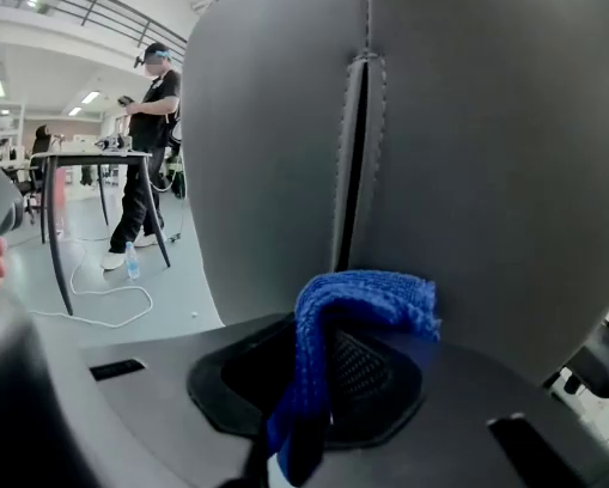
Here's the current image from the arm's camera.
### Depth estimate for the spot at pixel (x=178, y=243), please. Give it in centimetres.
around 146.5 centimeters

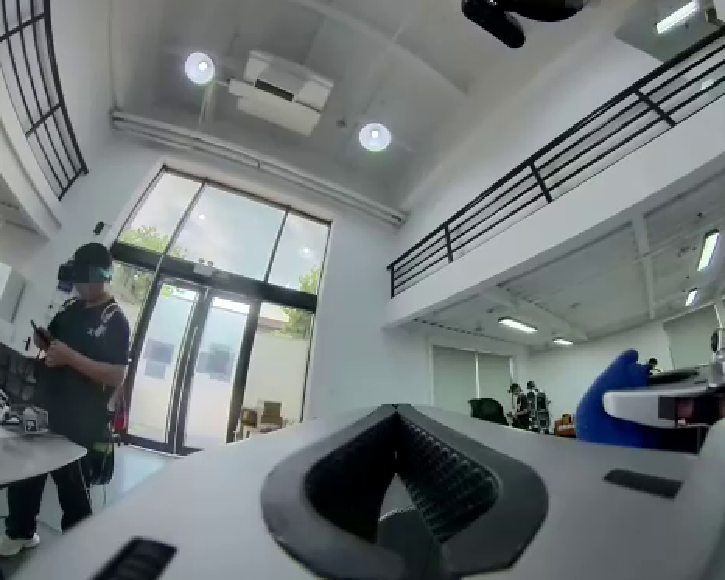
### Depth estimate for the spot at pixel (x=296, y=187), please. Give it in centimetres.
around 435.3 centimeters

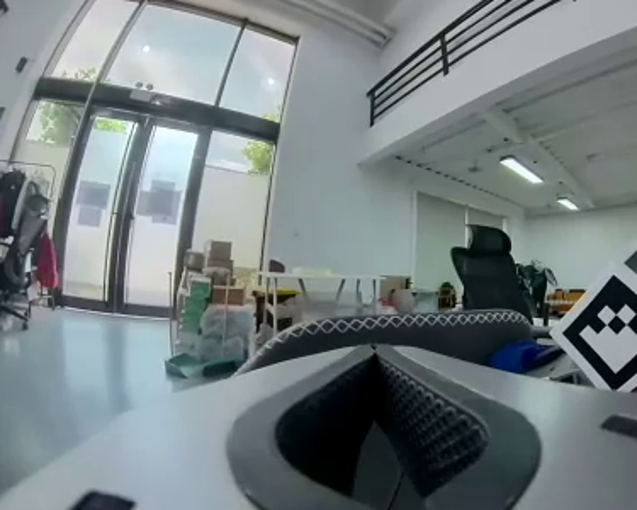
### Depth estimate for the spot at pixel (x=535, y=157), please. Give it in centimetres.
around 272.6 centimeters

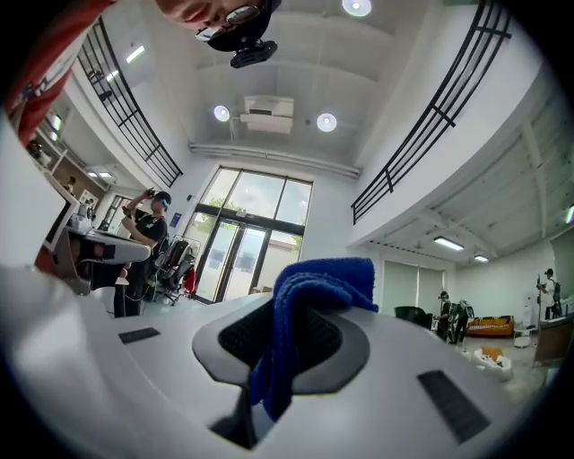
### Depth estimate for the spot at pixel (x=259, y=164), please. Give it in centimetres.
around 431.6 centimeters

